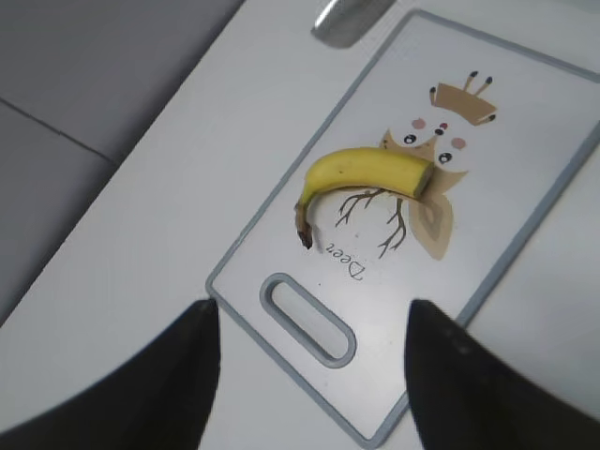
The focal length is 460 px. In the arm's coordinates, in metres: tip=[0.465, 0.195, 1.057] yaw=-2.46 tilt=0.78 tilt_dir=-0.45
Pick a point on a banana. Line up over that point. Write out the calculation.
Banana: at (362, 173)
Going straight down, the gripper lands at: (444, 360)
Error right in the picture: about -0.053 m
Error up in the picture: about 0.157 m
Picture right, in the arm's axes = (cos(yaw), sin(yaw)) = (cos(-2.46), sin(-2.46)) = (-0.777, -0.630)
Picture up, in the arm's axes = (-sin(yaw), cos(yaw)) = (0.630, -0.777)
Move = error right * picture right + error up * picture up = -0.053 * (-0.777, -0.630) + 0.157 * (0.630, -0.777) = (0.140, -0.089) m
Target = tip + move = (0.465, 0.195) + (0.140, -0.089) = (0.605, 0.106) m
Distance to move = sqrt(0.140^2 + (-0.089)^2) = 0.166 m
Lined up before the move (within 0.02 m)? 0.166 >= 0.02, so no
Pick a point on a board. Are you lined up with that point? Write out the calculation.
Board: at (524, 159)
Going straight down, the gripper lands at: (444, 360)
Error right in the picture: about 0.079 m
Error up in the picture: about 0.161 m
Picture right, in the arm's axes = (cos(yaw), sin(yaw)) = (cos(-2.46), sin(-2.46)) = (-0.777, -0.630)
Picture up, in the arm's axes = (-sin(yaw), cos(yaw)) = (0.630, -0.777)
Move = error right * picture right + error up * picture up = 0.079 * (-0.777, -0.630) + 0.161 * (0.630, -0.777) = (0.040, -0.175) m
Target = tip + move = (0.465, 0.195) + (0.040, -0.175) = (0.505, 0.020) m
Distance to move = sqrt(0.040^2 + (-0.175)^2) = 0.180 m
Lined up (within 0.02 m)? 0.180 >= 0.02, so no
